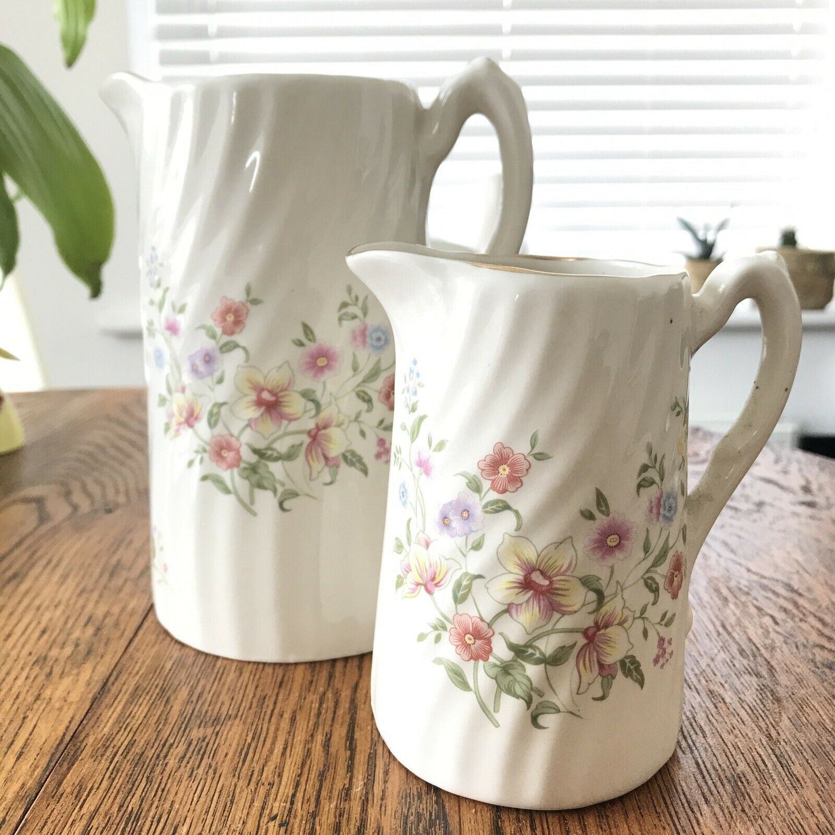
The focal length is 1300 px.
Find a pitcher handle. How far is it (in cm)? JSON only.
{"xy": [767, 380], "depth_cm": 31.9}
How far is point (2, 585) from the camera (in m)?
0.412
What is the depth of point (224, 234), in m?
0.335
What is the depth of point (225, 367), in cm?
34.2
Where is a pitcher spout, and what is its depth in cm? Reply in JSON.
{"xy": [129, 103], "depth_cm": 35.6}
